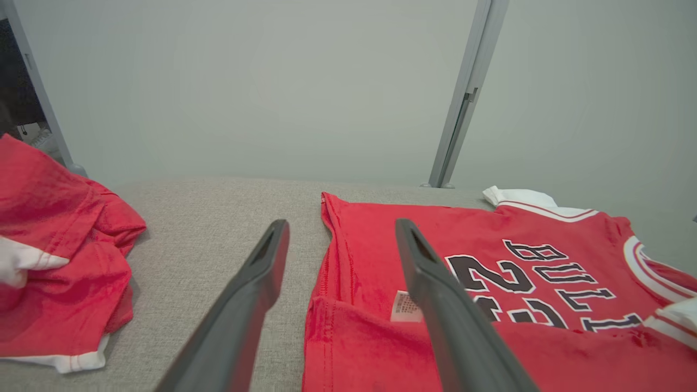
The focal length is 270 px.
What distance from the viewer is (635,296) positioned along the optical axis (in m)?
0.253

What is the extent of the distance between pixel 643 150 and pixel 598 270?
790 millimetres

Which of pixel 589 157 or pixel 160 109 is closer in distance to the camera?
pixel 160 109

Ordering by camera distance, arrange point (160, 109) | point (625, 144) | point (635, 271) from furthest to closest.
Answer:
point (625, 144) → point (160, 109) → point (635, 271)

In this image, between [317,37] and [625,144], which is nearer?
[317,37]

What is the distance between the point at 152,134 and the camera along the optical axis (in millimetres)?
650

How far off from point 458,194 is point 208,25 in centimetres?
60.5

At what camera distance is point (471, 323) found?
0.209ft

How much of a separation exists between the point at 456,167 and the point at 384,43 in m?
0.382

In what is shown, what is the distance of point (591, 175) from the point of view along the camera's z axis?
78.2 cm

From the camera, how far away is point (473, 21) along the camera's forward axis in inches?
22.39

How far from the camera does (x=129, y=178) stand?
70.7 centimetres

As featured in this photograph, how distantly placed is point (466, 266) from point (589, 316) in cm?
11.1

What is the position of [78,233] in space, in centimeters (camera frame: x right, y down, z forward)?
(-21.9, 2.0, 20.6)

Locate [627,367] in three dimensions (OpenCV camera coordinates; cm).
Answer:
(21.7, 12.4, 19.5)

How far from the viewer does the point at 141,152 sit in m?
0.673

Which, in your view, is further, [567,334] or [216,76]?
[216,76]

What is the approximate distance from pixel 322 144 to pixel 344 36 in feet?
0.808

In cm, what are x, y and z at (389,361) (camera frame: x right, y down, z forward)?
(2.7, 10.3, 17.9)

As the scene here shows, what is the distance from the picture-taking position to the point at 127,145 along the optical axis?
660 mm

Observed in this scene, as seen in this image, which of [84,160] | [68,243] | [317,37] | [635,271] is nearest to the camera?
[68,243]

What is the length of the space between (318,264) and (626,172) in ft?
3.377

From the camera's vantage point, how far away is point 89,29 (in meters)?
0.523
